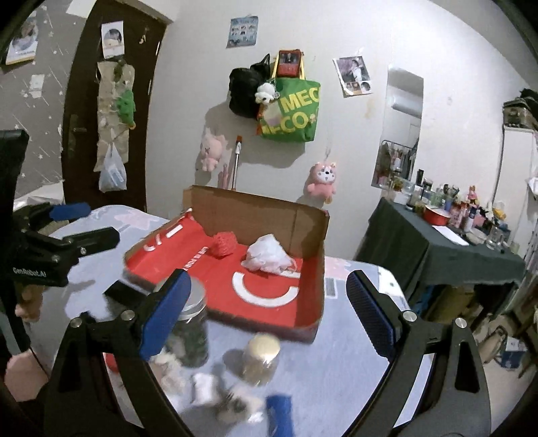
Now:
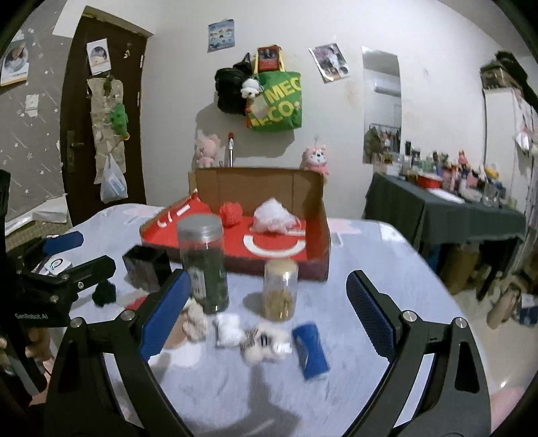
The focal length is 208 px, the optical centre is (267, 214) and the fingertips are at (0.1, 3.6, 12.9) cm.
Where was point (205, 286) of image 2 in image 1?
[185, 349]
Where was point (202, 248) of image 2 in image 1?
[182, 323]
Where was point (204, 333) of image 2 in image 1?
[181, 391]
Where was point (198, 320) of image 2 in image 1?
[176, 381]
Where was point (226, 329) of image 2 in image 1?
[202, 390]
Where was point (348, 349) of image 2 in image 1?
[317, 420]
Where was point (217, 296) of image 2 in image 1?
[196, 357]
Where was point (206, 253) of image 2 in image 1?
[187, 327]
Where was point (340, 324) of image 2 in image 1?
[315, 395]
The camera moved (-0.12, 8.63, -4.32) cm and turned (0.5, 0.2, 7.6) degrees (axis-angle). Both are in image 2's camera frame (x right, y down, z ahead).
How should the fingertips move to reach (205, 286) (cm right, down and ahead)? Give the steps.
Same point in image 1: (185, 349)
Lens distortion: too large to triangulate
Depth by eye ≈ 23.5 cm
Right of the camera ≈ -7.5 cm
Down from the camera ≈ 8.8 cm
From the fingertips = (right, down, depth) - fingertips = (-7.5, 8.8, 23.5) - (0.1, 3.6, 12.9) = (-7.6, 5.2, 10.6) cm
Between the fingers? no
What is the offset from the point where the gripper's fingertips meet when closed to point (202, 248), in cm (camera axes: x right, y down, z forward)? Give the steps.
Same point in image 1: (182, 323)
Lens distortion: too large to triangulate
Depth by eye ≈ 22.1 cm
Right of the camera ≈ -7.2 cm
Down from the camera ≈ 3.8 cm
From the fingertips = (right, down, depth) - fingertips = (-7.2, 3.8, 22.1) - (0.1, 3.6, 12.9) = (-7.3, 0.2, 9.2) cm
Between the fingers? no
